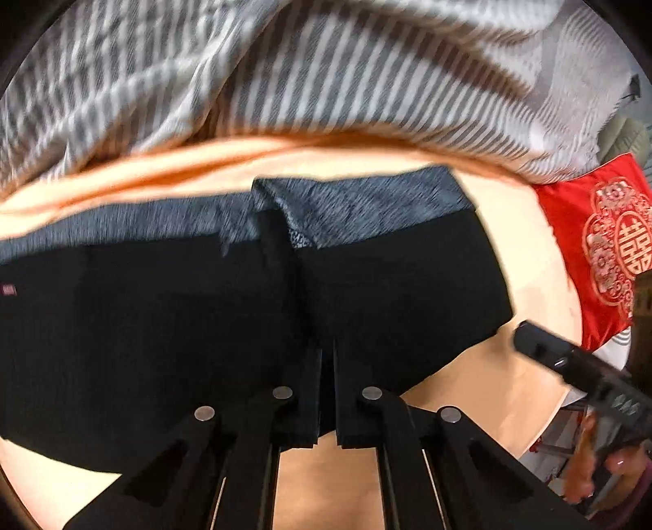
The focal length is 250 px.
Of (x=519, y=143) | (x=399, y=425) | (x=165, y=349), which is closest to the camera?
(x=399, y=425)

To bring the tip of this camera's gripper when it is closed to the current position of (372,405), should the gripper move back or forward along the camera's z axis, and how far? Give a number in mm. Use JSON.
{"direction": "back", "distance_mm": 62}

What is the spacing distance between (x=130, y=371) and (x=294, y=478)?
0.121 metres

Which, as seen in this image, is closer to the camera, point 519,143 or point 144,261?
point 144,261

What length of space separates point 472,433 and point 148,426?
15.9 centimetres

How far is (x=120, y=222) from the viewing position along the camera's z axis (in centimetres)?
12.8

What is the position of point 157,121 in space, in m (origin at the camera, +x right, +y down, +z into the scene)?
(-0.120, -0.111, 0.125)

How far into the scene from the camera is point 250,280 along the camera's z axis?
147mm

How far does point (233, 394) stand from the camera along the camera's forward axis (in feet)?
0.402

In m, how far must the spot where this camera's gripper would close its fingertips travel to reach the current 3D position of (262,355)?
0.036

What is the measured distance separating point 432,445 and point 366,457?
0.099 m

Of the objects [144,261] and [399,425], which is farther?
[144,261]

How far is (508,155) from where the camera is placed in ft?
0.755

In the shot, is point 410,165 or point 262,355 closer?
point 262,355

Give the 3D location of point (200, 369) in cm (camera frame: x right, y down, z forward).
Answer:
(-7.1, 5.4, 12.3)

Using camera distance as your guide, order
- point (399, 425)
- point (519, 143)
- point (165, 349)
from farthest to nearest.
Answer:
point (519, 143) → point (165, 349) → point (399, 425)

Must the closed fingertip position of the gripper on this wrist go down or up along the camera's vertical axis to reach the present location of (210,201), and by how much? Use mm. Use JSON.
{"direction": "up", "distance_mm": 88}

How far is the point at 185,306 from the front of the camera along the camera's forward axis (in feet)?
0.438

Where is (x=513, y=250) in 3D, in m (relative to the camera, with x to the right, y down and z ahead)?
(0.221, -0.028, 0.232)

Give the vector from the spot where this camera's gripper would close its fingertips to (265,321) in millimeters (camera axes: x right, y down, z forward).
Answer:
(-34, -8, 9)

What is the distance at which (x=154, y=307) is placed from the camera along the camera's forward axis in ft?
0.420

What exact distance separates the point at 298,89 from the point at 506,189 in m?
0.294

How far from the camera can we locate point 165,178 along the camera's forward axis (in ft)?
0.536

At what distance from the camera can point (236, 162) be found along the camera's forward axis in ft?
0.603

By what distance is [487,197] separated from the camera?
0.234 metres

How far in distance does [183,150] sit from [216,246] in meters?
0.092

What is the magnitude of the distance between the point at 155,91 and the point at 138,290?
0.136 m
